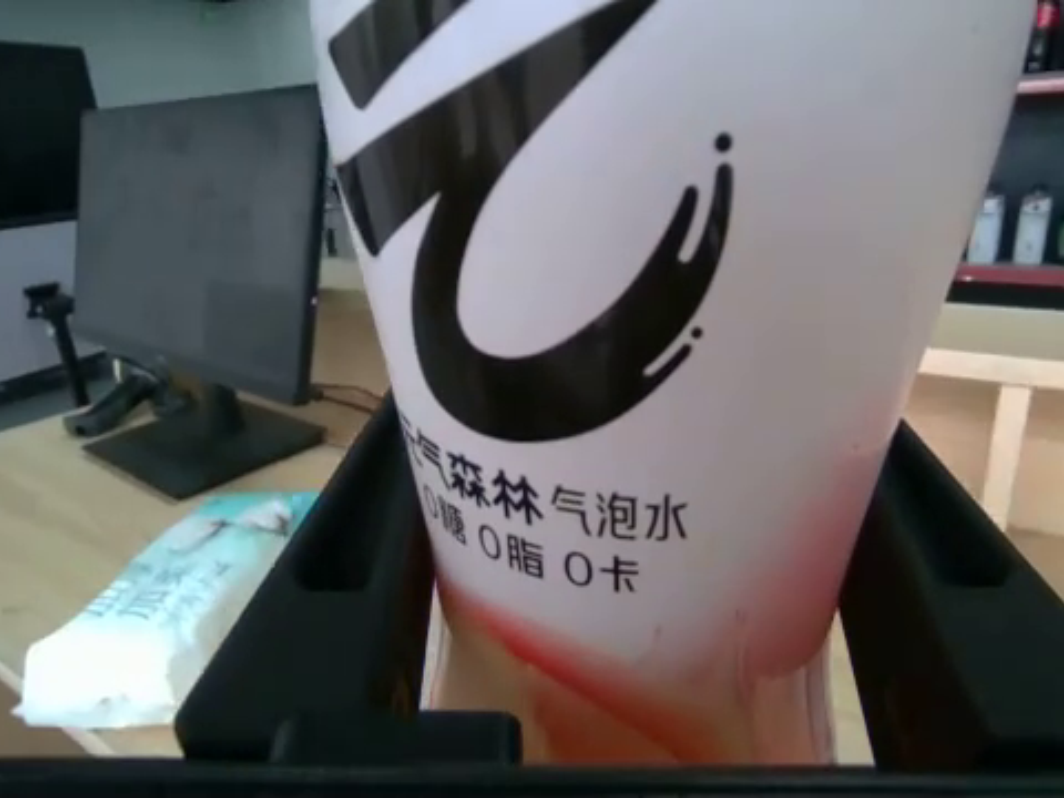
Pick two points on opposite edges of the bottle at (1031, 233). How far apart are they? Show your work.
Physical size: about 19.4 cm
Endpoints: (1026, 265), (1040, 184)
Size in the image = sqrt((1040 - 1026)^2 + (265 - 184)^2) = 82 px
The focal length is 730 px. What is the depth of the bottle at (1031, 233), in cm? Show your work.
Depth = focal length * physical size / size in the image = 730 * 19.4 / 82 = 172.7 cm
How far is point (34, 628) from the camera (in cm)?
50.4
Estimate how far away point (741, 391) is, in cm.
6.5
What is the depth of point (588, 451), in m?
0.07
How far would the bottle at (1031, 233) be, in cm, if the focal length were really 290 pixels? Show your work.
Depth = focal length * physical size / size in the image = 290 * 19.4 / 82 = 68.6 cm
